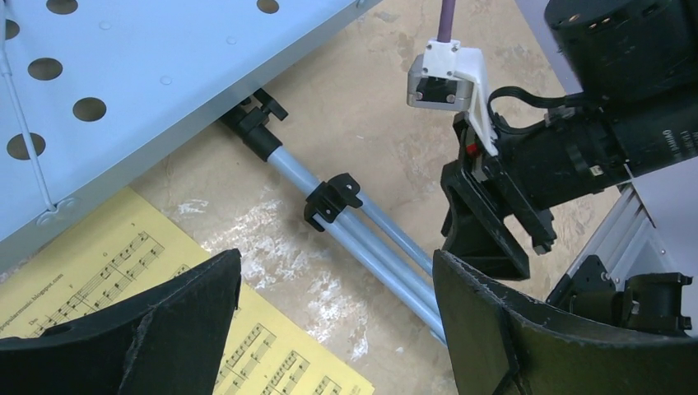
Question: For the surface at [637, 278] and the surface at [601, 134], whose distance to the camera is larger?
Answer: The surface at [637, 278] is deeper.

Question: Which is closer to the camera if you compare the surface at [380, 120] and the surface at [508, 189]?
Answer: The surface at [508, 189].

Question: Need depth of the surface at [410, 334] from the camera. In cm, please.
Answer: It's about 38.5 cm away.

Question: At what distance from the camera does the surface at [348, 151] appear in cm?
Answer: Close to 39.5 cm.

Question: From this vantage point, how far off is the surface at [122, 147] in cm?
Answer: The depth is 23.3 cm.

